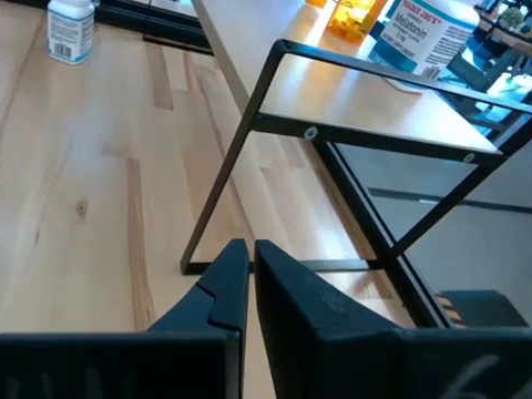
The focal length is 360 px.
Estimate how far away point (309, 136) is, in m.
0.196
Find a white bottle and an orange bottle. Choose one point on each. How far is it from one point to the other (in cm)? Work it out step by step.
White bottle: pixel (69, 26), depth ≈ 39.1 cm
Orange bottle: pixel (353, 20), depth ≈ 32.7 cm
Offset in the image plane ≈ 28.7 cm
Depth offset = 39.1 - 32.7 = 6.4 cm
Total distance = √(offset in the image plane² + depth offset²) = √(28.7² + 6.4²) = 29.4 cm
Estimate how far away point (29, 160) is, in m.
0.300
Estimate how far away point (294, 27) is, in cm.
30.4
